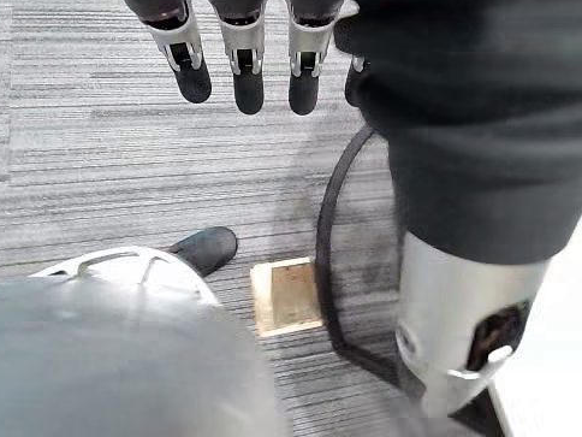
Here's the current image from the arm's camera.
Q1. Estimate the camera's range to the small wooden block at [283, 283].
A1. 59.5 centimeters.

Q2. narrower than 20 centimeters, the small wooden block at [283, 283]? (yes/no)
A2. Yes.

